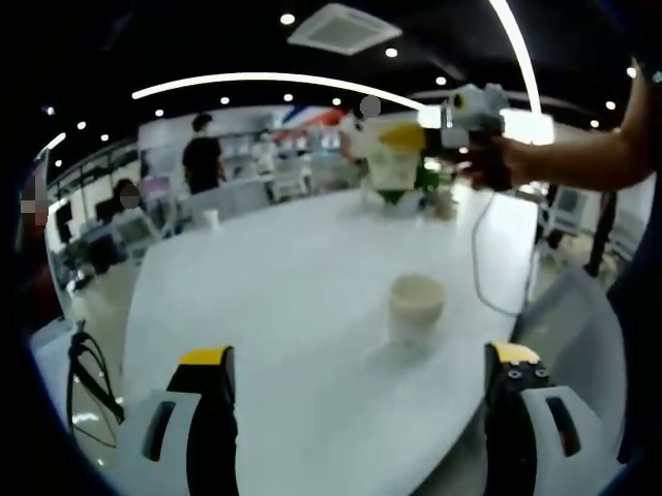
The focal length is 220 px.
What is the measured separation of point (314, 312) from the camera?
1.418 ft

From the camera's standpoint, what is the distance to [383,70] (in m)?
4.137

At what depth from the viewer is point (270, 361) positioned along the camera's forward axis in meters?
0.316

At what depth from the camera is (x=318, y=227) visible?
2.976 feet

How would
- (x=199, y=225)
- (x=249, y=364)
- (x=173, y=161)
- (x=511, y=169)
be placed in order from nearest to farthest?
(x=511, y=169) → (x=249, y=364) → (x=199, y=225) → (x=173, y=161)

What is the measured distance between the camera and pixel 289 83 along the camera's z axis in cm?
477.6

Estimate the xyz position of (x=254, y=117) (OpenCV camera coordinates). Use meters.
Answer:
(-2.653, -3.751, 4.737)

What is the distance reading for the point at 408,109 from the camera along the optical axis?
19.105ft

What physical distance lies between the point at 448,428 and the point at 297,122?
7.061m

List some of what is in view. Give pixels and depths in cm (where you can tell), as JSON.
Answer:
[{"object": "white table", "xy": [279, 300], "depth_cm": 47.0}, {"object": "thin cable", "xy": [475, 258]}, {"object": "paper cup", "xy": [416, 308], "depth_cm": 28.2}, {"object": "green plant", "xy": [429, 176]}]

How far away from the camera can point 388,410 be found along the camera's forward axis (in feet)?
0.780

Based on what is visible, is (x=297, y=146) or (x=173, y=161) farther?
(x=297, y=146)

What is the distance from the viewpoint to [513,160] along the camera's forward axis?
8.88 inches

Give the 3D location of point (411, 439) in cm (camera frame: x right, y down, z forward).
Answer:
(7.3, 22.8, 19.4)

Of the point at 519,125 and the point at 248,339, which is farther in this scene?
the point at 519,125

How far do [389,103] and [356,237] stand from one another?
24.370ft

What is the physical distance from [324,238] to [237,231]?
0.441 metres

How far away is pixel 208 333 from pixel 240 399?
0.181 metres
